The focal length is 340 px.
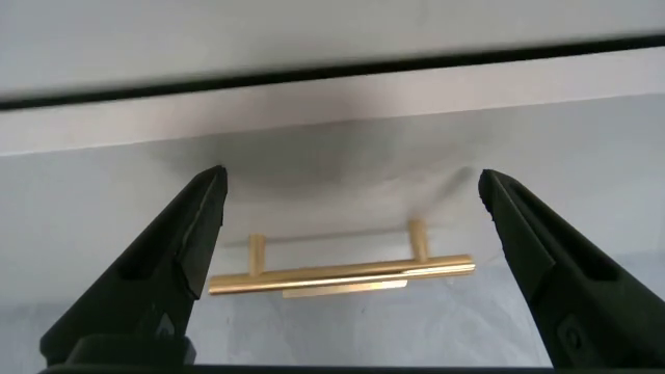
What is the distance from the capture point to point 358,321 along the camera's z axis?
60.4cm

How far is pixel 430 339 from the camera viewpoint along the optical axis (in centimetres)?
58.3

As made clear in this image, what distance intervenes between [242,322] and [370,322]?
234 millimetres

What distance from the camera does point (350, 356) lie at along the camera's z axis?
58.2 centimetres

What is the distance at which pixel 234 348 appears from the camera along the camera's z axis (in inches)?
23.83

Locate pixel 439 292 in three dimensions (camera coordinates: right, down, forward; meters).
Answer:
(0.197, 0.192, 0.611)

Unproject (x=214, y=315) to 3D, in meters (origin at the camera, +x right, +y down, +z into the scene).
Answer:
(-0.217, 0.242, 0.634)

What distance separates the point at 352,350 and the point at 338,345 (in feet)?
0.09

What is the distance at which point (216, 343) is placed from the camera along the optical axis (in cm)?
61.3

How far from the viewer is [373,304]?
613 mm

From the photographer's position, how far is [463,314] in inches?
23.38

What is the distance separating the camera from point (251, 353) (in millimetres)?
599

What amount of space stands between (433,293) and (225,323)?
38.6 cm

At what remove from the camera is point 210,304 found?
641 mm

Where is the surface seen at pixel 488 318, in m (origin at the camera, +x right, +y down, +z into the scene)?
(0.278, 0.231, 0.588)
